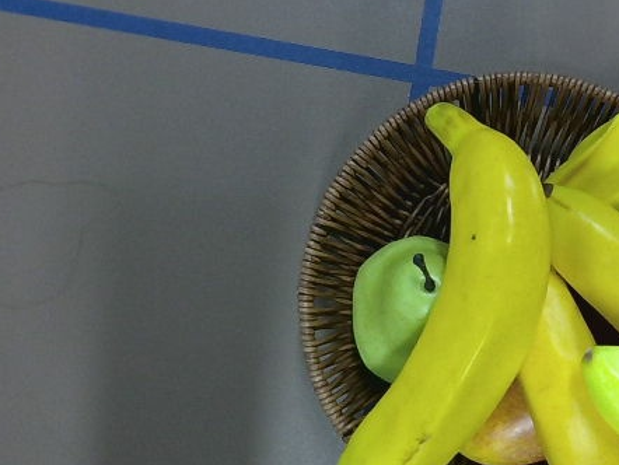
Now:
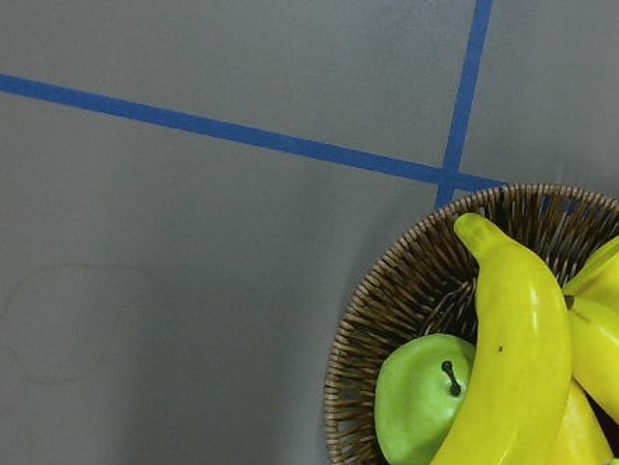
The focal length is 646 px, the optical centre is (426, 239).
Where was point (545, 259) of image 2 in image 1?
[527, 157]
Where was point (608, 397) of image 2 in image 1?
[590, 286]
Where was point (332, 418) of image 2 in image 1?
[308, 325]
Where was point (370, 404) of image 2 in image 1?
[348, 311]
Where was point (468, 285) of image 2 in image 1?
[446, 186]
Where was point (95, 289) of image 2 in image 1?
[56, 206]
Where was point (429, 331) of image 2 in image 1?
[407, 236]
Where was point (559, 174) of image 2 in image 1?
[540, 66]
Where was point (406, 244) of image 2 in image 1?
[377, 142]
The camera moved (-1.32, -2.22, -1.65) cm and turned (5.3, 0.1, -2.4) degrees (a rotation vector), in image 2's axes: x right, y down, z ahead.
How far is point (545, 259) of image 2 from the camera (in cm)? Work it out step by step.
Match in image 1: (527, 157)
Lens distortion: small
Without the rotation = (527, 157) rotated by (-5.3, -0.1, 2.4) degrees = (527, 221)
Parallax in y = 221 - 259 = -38 px
Pixels from centre = 221 - 239 = -18 px
Depth = (focal length · move down - pixels from centre · move ahead) / parallax = (646 · (-2.22) - (-18) · (-1.65)) / (-38) = (-1434.12 - 29.7) / (-38) = -1463.82 / (-38) = 38.5 cm
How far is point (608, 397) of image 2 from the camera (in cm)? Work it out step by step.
Match in image 1: (590, 286)
Lens distortion: small
Without the rotation = (590, 286) rotated by (-5.3, -0.1, 2.4) degrees = (587, 354)
Parallax in y = 354 - 397 = -43 px
Pixels from centre = 354 - 239 = 115 px
Depth = (focal length · move down - pixels from centre · move ahead) / parallax = (646 · (-2.22) - 115 · (-1.65)) / (-43) = (-1434.12 - (-189.75)) / (-43) = -1244.37 / (-43) = 28.9 cm
